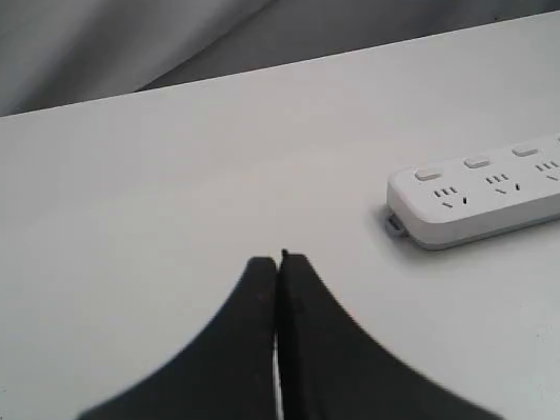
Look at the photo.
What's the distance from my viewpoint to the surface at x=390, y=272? 14.2 inches.
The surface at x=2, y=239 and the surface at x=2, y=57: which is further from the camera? The surface at x=2, y=57.
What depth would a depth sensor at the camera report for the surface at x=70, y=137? 21.9 inches.
